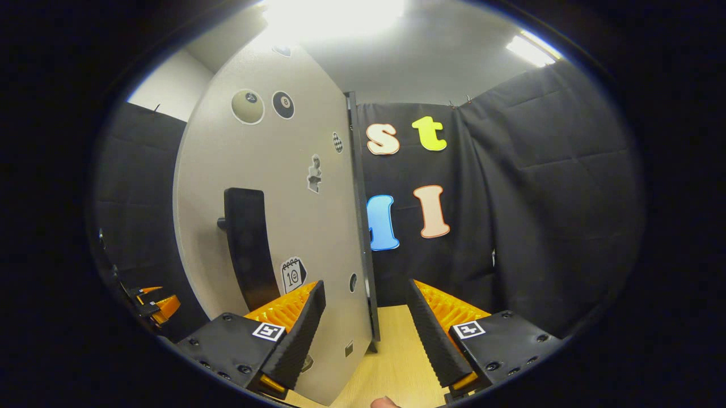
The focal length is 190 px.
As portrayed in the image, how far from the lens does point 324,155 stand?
27.7 centimetres

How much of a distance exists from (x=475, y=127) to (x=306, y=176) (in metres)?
1.050

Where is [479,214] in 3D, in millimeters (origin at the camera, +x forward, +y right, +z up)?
(794, 589, -35)

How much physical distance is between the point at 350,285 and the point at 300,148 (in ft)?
0.879

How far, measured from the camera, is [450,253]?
0.830m

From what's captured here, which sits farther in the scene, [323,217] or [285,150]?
[323,217]

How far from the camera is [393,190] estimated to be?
87.0 centimetres

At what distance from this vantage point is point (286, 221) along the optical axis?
18.2cm

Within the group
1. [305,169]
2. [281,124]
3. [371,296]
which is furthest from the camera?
[371,296]

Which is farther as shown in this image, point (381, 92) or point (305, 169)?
point (381, 92)

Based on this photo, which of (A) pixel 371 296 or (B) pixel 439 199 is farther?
(B) pixel 439 199

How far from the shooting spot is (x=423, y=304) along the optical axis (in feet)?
0.322

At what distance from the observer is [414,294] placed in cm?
12.0

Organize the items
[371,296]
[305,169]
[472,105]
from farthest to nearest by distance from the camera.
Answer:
[472,105]
[371,296]
[305,169]

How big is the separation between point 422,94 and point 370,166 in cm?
77.4

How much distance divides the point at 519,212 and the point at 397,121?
2.780 ft

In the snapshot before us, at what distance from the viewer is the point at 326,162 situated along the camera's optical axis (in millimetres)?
282

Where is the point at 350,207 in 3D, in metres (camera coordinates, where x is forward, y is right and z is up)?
(0.344, -0.026, 0.003)

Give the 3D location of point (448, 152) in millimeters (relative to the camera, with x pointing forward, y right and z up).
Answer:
(904, 476, 361)

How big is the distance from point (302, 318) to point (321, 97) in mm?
369

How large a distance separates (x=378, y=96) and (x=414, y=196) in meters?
0.791

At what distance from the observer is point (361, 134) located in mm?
912

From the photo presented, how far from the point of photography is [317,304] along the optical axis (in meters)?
0.123
